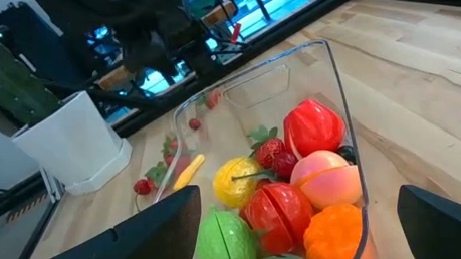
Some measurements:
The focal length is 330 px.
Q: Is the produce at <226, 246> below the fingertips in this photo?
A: Yes.
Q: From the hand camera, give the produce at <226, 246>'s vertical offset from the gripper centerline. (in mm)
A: Down: 99 millimeters.
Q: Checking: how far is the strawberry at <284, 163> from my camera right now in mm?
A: ~290 millimeters.
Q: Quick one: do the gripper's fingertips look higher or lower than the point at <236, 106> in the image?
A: Lower.
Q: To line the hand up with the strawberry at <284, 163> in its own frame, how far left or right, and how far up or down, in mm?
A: Left: 5 millimeters, down: 62 millimeters.
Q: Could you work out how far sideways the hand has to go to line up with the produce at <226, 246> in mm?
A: Left: 49 millimeters.
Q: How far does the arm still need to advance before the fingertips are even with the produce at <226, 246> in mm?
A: ~103 millimeters.
